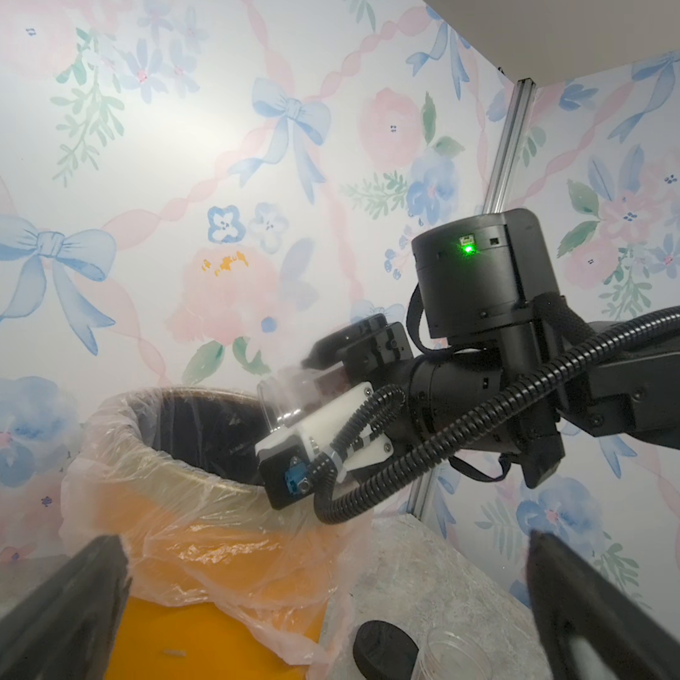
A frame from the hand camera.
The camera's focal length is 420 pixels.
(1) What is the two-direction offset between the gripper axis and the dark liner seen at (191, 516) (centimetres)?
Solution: 8.8 cm to the left, 14.3 cm down
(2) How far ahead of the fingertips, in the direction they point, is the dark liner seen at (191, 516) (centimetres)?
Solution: 12.3 cm
